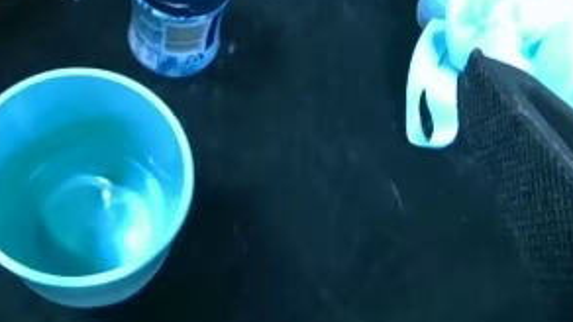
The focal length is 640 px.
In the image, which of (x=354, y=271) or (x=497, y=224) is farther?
(x=497, y=224)

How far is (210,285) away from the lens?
0.298 meters

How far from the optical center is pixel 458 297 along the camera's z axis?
32.4 cm

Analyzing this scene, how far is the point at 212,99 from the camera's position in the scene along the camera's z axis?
1.086 feet

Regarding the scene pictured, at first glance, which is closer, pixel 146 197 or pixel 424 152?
pixel 146 197

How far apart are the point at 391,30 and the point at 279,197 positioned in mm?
122

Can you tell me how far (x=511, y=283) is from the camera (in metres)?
0.333

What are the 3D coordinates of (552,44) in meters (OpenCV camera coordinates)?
(0.117, -0.053, 0.306)

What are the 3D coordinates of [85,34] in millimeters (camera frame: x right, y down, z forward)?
(-109, -68, 327)

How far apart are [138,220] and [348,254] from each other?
0.335 feet

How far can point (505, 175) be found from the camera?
0.115m

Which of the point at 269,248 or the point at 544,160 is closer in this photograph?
the point at 544,160

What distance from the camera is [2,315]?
27.1cm

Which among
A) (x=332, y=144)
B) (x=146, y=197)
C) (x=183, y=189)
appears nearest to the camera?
(x=183, y=189)

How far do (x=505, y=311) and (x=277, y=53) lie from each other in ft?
0.551

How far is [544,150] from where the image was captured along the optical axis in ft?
0.334

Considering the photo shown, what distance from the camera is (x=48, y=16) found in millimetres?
325

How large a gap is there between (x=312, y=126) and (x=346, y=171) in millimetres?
29

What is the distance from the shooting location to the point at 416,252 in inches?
12.90

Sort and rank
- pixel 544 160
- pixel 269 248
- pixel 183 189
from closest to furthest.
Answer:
1. pixel 544 160
2. pixel 183 189
3. pixel 269 248

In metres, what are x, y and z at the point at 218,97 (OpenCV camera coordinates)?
(-0.036, -0.034, 0.332)

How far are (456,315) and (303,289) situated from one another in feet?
0.239

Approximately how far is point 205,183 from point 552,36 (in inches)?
6.80
